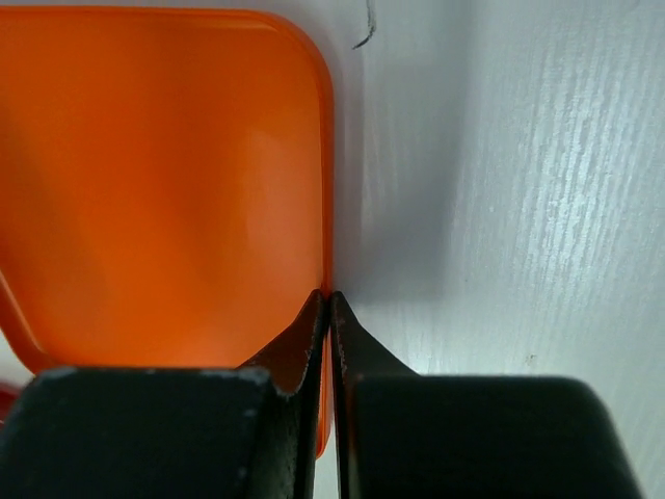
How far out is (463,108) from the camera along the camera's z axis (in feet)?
0.356

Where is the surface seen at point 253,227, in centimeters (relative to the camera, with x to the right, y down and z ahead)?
(-2.9, -0.8, 14.8)

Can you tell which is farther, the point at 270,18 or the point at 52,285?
the point at 52,285

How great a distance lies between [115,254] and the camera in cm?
17.6

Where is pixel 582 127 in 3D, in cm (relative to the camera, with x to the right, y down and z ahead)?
(6.3, -3.1, 10.3)

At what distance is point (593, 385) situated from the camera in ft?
0.461

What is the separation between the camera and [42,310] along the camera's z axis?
0.213 meters

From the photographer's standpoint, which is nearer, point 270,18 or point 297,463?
point 297,463

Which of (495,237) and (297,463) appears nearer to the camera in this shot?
(297,463)

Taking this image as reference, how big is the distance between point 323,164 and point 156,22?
65 mm

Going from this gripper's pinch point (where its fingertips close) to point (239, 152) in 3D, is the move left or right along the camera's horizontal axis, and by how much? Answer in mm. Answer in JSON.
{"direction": "left", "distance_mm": 28}

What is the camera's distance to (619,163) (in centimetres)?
10.5

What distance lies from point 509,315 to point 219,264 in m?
0.109

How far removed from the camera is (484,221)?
4.82 inches

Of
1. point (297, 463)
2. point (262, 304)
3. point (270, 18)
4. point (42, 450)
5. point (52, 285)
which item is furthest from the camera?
point (52, 285)

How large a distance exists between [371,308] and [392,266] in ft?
0.068

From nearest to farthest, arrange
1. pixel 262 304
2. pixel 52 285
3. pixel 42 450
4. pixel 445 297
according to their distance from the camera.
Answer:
pixel 42 450 < pixel 445 297 < pixel 262 304 < pixel 52 285

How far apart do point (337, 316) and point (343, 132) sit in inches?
2.13

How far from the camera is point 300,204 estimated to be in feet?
0.452

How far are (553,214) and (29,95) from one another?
18.2 cm

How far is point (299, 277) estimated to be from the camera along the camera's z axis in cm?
15.4

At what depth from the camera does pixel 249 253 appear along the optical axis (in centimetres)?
15.5

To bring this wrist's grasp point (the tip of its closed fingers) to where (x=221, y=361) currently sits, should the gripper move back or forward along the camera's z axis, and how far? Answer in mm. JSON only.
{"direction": "forward", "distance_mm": 43}

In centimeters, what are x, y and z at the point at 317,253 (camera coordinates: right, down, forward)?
(-0.6, 0.1, 14.6)

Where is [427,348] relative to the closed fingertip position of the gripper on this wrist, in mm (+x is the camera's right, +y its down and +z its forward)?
(38, 20, 4)

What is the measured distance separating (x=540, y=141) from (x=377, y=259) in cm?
6.1

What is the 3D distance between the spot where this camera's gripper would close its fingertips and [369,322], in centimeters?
2.0
